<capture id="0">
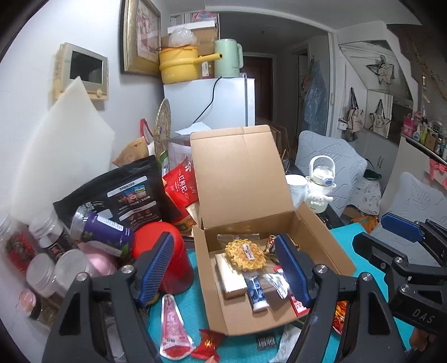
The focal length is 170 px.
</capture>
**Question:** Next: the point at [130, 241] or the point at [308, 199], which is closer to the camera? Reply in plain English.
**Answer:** Measured from the camera, the closer of the point at [130, 241] and the point at [308, 199] is the point at [130, 241].

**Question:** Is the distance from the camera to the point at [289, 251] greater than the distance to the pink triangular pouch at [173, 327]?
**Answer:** no

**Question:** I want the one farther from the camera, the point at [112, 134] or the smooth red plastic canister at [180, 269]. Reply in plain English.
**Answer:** Comparing the smooth red plastic canister at [180, 269] and the point at [112, 134], the more distant object is the point at [112, 134].

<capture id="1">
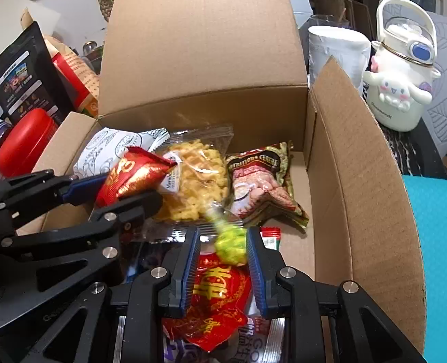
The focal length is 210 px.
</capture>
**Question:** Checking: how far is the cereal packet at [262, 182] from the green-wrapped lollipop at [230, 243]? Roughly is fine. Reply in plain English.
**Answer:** The 3D distance between the cereal packet at [262, 182] and the green-wrapped lollipop at [230, 243] comes to 0.06 meters.

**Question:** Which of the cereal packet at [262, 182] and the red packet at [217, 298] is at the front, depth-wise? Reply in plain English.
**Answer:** Between the cereal packet at [262, 182] and the red packet at [217, 298], the one more in the foreground is the red packet.

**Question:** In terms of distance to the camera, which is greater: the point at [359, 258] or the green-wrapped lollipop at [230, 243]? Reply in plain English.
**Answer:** Comparing how far the point at [359, 258] and the green-wrapped lollipop at [230, 243] are from the camera, the farther is the green-wrapped lollipop at [230, 243].

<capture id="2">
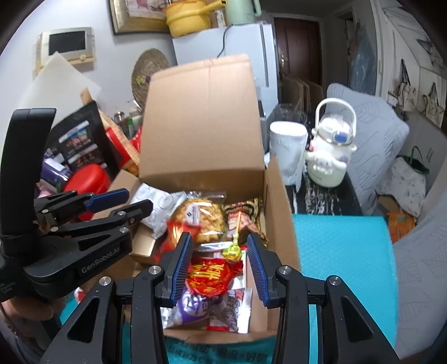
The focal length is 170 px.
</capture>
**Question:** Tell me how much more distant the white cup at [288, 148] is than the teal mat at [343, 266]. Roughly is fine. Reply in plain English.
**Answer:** The depth offset of the white cup at [288, 148] relative to the teal mat at [343, 266] is 0.11 meters.

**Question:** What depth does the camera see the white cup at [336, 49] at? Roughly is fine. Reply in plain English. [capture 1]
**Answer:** Judging by eye, the white cup at [336, 49] is 0.18 meters from the camera.

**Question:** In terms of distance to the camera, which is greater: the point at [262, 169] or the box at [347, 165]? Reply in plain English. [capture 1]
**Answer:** Of the two, the point at [262, 169] and the box at [347, 165], the farther is the point at [262, 169].

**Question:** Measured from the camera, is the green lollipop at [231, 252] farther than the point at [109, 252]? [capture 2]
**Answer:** yes

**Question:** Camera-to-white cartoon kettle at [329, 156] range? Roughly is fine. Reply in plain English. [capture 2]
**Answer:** Along the camera's viewing axis, the white cartoon kettle at [329, 156] is 0.29 meters out.

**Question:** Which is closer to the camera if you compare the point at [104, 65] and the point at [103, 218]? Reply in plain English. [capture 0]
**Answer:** When the point at [104, 65] and the point at [103, 218] are compared by distance to the camera, the closer is the point at [103, 218].

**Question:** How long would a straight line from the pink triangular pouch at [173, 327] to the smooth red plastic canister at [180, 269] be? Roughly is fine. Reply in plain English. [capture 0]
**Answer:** The actual distance between the pink triangular pouch at [173, 327] and the smooth red plastic canister at [180, 269] is close to 0.13 meters.

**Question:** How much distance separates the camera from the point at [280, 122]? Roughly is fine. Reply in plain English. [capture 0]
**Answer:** The range from the camera to the point at [280, 122] is 3.33 meters.

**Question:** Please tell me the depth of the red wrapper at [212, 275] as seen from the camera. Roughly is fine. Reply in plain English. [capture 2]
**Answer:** The red wrapper at [212, 275] sits 0.19 meters from the camera.

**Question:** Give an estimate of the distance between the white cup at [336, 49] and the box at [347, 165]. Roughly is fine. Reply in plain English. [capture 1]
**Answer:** The white cup at [336, 49] and the box at [347, 165] sit about 0.17 meters from each other.

